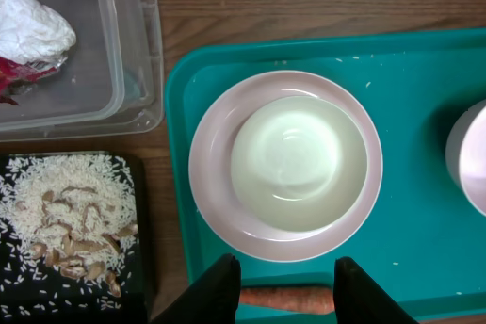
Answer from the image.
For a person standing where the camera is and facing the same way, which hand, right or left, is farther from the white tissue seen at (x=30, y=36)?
Right
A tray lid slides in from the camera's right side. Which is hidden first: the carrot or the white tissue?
The carrot
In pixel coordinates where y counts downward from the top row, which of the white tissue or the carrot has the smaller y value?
The white tissue
